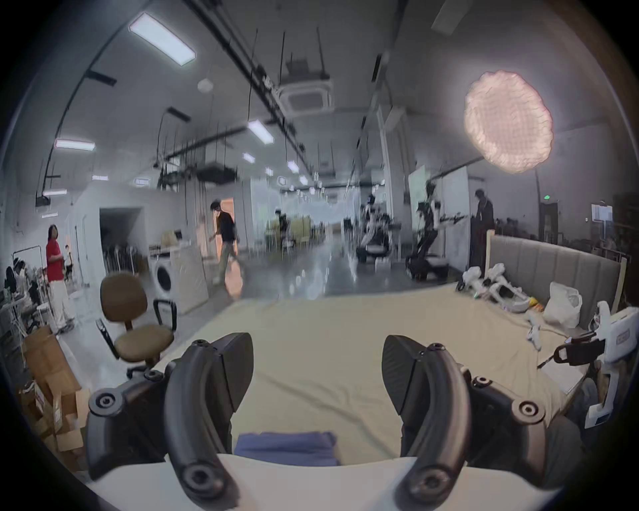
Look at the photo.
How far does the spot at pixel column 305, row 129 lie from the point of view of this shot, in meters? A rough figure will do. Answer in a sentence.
The distance from the camera to the spot at pixel column 305, row 129 is 6.47 m.
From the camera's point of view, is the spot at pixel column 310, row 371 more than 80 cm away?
No
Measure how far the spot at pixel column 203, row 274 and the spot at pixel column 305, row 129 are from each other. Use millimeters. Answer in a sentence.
Measured in 3D, the distance from the spot at pixel column 203, row 274 to the spot at pixel column 305, row 129 is 6832 mm.
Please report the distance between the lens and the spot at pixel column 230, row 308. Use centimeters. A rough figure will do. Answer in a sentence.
The camera is separated from the spot at pixel column 230, row 308 by 114 cm.
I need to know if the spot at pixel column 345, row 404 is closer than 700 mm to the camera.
Yes
